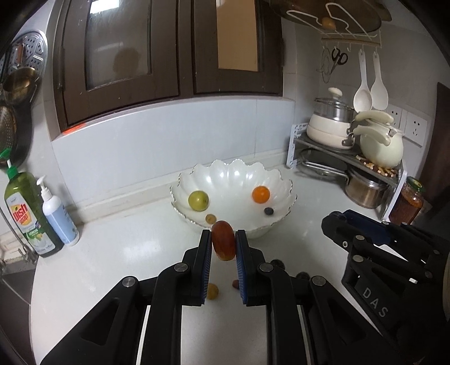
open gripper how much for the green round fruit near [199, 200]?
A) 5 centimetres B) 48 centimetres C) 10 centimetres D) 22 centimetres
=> A
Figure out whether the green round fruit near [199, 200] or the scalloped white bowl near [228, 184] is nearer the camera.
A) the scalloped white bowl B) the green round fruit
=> B
